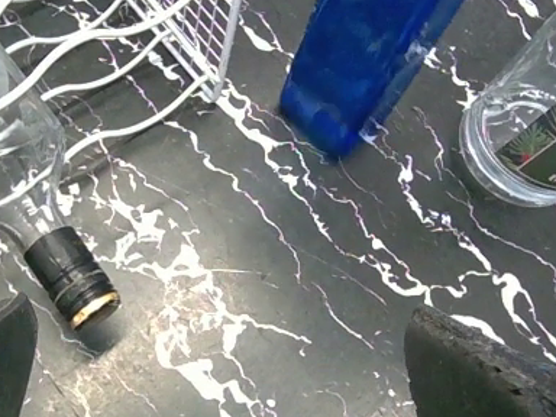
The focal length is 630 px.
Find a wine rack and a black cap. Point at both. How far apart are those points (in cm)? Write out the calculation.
Wine rack: pixel (187, 0), depth: about 31.3 cm
Black cap: pixel (76, 283), depth: about 30.2 cm
Offset in the image plane: about 15.0 cm
Depth offset = 31.3 - 30.2 = 1.1 cm
Total distance = sqrt(offset in the image plane^2 + depth offset^2) = sqrt(15.0^2 + 1.1^2) = 15.0 cm
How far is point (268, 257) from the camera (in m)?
0.39
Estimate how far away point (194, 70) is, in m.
0.43
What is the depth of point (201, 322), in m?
0.37
